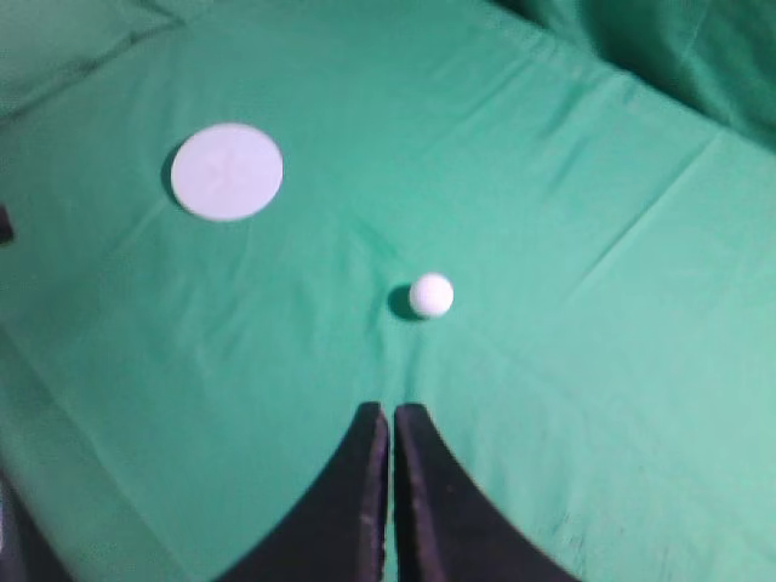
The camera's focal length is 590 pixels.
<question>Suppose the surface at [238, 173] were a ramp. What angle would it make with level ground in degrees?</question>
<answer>6</answer>
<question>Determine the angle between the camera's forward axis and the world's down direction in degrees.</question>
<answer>28</answer>
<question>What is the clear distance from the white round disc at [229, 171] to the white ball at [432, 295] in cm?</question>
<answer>20.2</answer>
